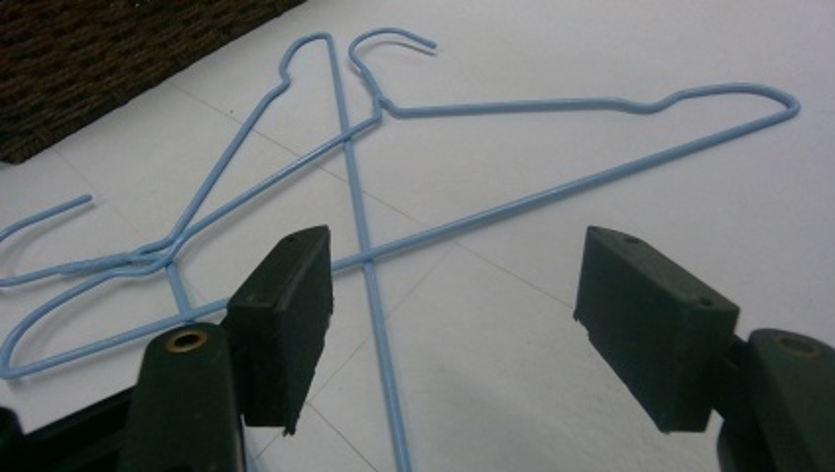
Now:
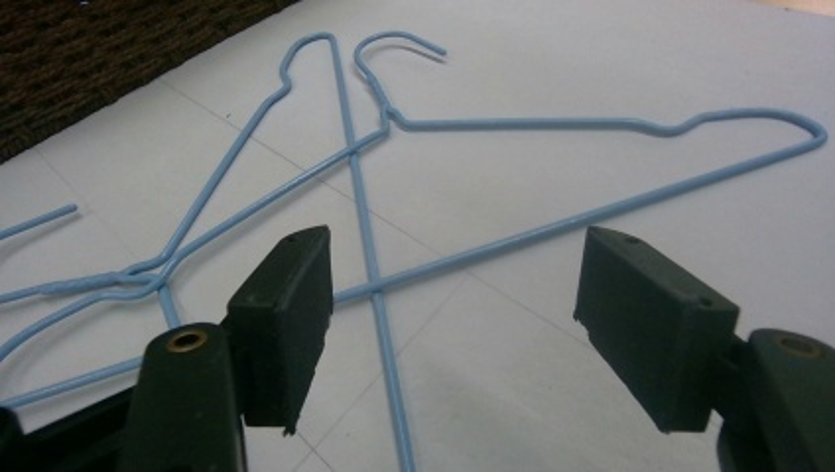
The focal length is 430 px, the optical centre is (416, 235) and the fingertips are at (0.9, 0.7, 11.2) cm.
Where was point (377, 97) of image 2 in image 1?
[370, 88]
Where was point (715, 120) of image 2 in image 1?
[692, 97]
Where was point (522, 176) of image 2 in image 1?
[507, 153]
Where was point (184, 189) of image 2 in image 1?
[189, 178]
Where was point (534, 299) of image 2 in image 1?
[517, 265]
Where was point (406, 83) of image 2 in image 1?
[398, 75]
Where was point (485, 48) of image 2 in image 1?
[474, 39]
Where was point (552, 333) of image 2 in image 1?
[536, 297]
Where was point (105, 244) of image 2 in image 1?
[117, 229]
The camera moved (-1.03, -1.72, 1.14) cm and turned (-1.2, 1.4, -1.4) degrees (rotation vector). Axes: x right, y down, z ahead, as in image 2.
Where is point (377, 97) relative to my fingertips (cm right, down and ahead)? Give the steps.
In image 1: (370, 88)
Lens distortion: small
Without the rotation = (370, 88) rotated by (1.2, -1.4, 1.4) degrees = (363, 76)
Disparity in y = 76 - 97 = -21 px
Pixels from centre = 76 - 235 = -159 px
Depth = (focal length × move down - pixels from centre × move ahead) / disparity = (430 × (-1.72) - (-159) × 1.14) / (-21) = (-739.6 - (-181.26)) / (-21) = -558.34 / (-21) = 26.6 cm
Right of the camera = (x - centre x) × depth / focal length = (377 - 416) × 26.6 / 430 = -2.4 cm
Down from the camera = (y - centre y) × depth / focal length = (97 - 235) × 26.6 / 430 = -8.5 cm
Offset = (right, down, depth) - fingertips = (-2.4, -8.5, 26.6) - (0.9, 0.7, 11.2) = (-3.3, -9.2, 15.4) cm
If I closed now, would that point be between the fingertips? no
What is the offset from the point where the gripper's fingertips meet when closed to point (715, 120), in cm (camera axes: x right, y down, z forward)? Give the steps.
In image 1: (692, 97)
Lens distortion: small
Without the rotation = (692, 97) rotated by (1.2, -1.4, 1.4) degrees = (683, 96)
Disparity in x = 683 - 715 = -32 px
Pixels from centre = 683 - 416 = 267 px
Depth = (focal length × move right - pixels from centre × move ahead) / disparity = (430 × (-1.03) - 267 × 1.14) / (-32) = (-442.9 - 304.38) / (-32) = -747.28 / (-32) = 23.4 cm
Right of the camera ≈ 16.5 cm
Down from the camera ≈ -6.3 cm
Offset = (right, down, depth) - fingertips = (16.5, -6.3, 23.4) - (0.9, 0.7, 11.2) = (15.6, -7.0, 12.2) cm
If I closed now, would that point be between the fingertips? no
